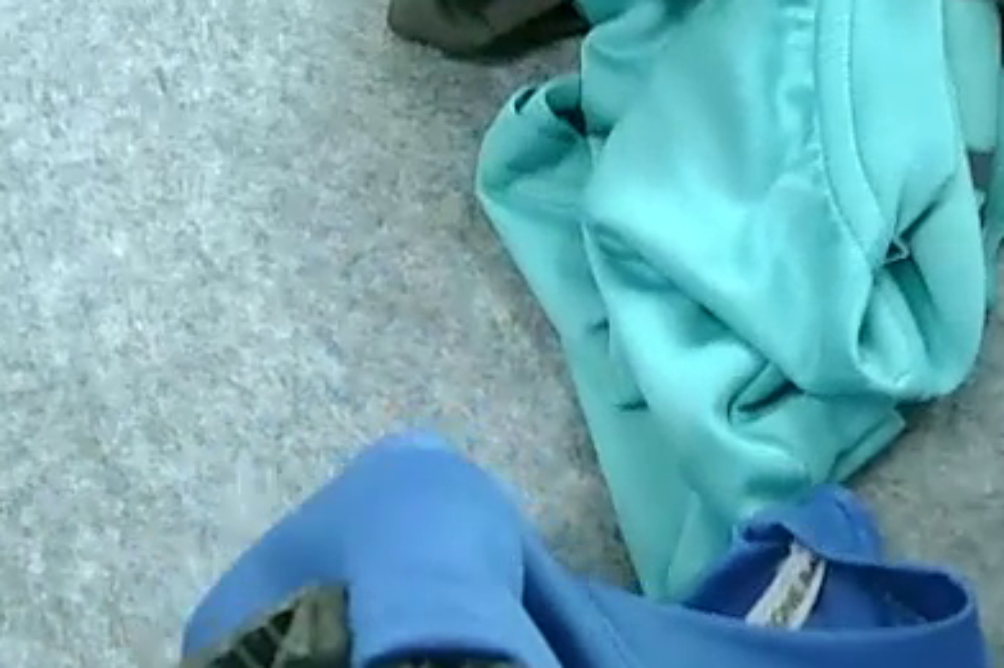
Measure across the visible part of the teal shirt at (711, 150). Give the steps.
Actual size ≈ 12.7 cm
Edge pixels: (502, 238), (1000, 29)
Size in the image = √((1000 − 502)² + (238 − 29)²) = 540 px
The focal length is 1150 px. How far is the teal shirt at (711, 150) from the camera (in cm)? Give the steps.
Distance from the camera = focal length × actual size ÷ size in the image = 1150 × 12.7 ÷ 540 = 27.0 cm
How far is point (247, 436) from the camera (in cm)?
28.1
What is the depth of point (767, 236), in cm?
25.7
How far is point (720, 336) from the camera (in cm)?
25.5
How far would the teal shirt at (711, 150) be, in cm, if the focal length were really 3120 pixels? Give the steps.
Distance from the camera = focal length × actual size ÷ size in the image = 3120 × 12.7 ÷ 540 = 73.4 cm
